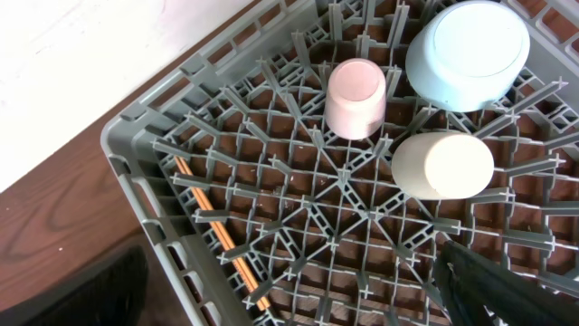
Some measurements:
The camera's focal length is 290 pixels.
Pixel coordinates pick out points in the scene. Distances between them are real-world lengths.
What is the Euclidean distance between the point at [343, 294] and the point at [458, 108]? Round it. 0.26 metres
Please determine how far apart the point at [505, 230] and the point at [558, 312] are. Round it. 0.34 metres
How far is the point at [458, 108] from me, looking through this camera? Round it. 0.32 metres
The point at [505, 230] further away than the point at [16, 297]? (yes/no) no
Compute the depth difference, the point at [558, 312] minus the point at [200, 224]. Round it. -0.35 metres
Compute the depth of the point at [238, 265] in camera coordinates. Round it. 0.37 metres
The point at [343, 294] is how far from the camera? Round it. 0.36 metres
